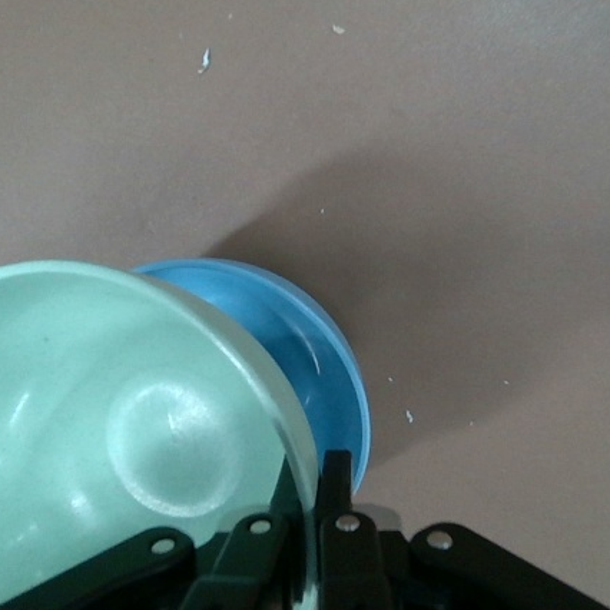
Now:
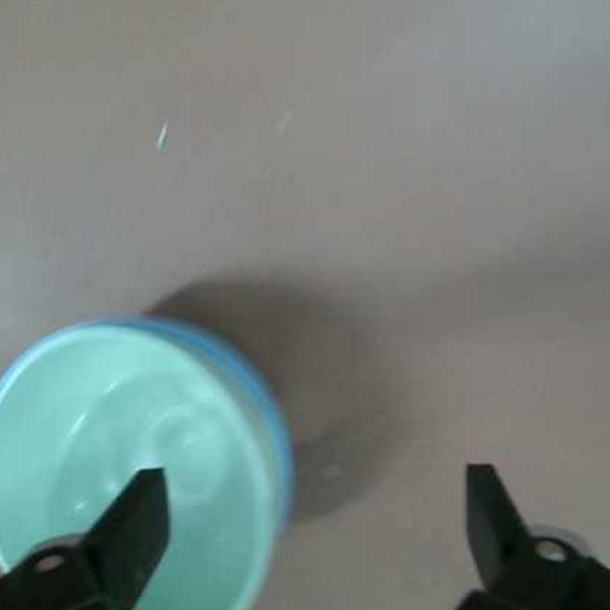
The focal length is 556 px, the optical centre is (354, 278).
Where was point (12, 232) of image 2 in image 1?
[58, 179]
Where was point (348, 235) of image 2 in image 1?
[422, 152]
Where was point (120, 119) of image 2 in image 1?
[158, 41]
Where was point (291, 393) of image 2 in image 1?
[367, 335]
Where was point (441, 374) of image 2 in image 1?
[537, 306]
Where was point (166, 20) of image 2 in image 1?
out of view
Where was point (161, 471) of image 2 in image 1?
on the gripper
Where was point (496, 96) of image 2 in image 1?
out of view
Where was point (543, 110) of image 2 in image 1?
out of view
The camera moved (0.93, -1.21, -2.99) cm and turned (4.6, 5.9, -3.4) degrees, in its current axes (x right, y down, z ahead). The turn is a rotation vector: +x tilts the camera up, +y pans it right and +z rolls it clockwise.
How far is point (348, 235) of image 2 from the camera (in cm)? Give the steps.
Match in image 1: (422, 152)
Lens distortion: small
Without the rotation = (422, 152) rotated by (-4.6, -5.9, 3.4) degrees = (370, 201)
Parallax in y = 201 - 235 = -34 px
Pixels from centre = 201 - 278 = -77 px
Depth = (focal length · move down - pixels from centre · move ahead) / parallax = (556 · (-1.21) - (-77) · (-2.99)) / (-34) = (-672.76 - 230.23) / (-34) = -902.99 / (-34) = 26.6 cm
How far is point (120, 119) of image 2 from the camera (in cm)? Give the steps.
Match in image 1: (158, 41)
Lens distortion: small
Without the rotation = (158, 41) rotated by (-4.6, -5.9, 3.4) degrees = (112, 71)
Parallax in y = 71 - 119 = -48 px
Pixels from centre = 71 - 278 = -207 px
Depth = (focal length · move down - pixels from centre · move ahead) / parallax = (556 · (-1.21) - (-207) · (-2.99)) / (-48) = (-672.76 - 618.93) / (-48) = -1291.69 / (-48) = 26.9 cm
